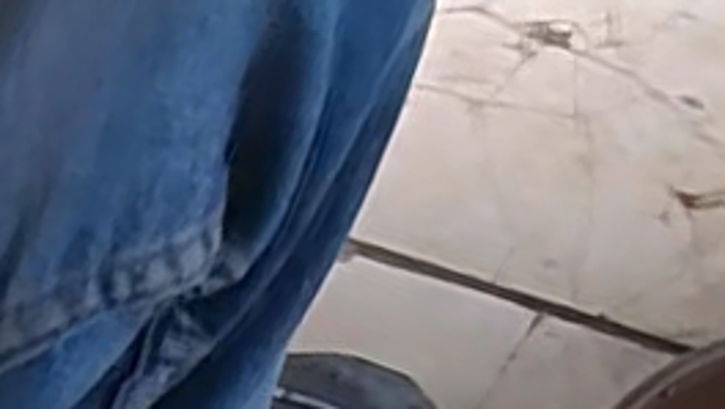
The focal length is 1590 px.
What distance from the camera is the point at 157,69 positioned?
0.900 ft

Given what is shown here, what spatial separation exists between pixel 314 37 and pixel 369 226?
431mm

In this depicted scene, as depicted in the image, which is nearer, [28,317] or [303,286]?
[28,317]

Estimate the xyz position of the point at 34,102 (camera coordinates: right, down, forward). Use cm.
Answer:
(-5.6, -1.7, 27.4)

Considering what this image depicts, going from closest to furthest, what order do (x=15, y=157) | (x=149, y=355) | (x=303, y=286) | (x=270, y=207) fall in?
(x=15, y=157), (x=270, y=207), (x=149, y=355), (x=303, y=286)

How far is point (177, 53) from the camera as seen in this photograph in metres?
0.274

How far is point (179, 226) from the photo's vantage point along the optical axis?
29.7cm

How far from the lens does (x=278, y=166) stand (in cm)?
30.8

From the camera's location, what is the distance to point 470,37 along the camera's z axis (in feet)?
2.521

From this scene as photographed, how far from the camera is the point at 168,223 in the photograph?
29.5 centimetres

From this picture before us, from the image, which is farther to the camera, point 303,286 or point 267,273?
point 303,286

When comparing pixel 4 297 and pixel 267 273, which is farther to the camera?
pixel 267 273

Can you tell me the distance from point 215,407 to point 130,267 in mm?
126

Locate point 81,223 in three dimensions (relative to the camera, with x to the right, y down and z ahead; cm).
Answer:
(-5.1, 0.4, 28.9)

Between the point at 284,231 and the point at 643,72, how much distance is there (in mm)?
455

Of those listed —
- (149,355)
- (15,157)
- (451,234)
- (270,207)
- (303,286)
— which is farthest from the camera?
(451,234)

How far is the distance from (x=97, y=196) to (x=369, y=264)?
0.424 metres

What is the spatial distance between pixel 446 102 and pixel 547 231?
86mm

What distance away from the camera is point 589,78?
75.9 centimetres

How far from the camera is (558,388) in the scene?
2.251 ft

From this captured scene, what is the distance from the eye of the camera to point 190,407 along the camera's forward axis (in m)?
0.409

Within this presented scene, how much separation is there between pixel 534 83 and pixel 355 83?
45.4 cm

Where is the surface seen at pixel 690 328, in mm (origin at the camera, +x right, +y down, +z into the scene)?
(145, 55, 693)
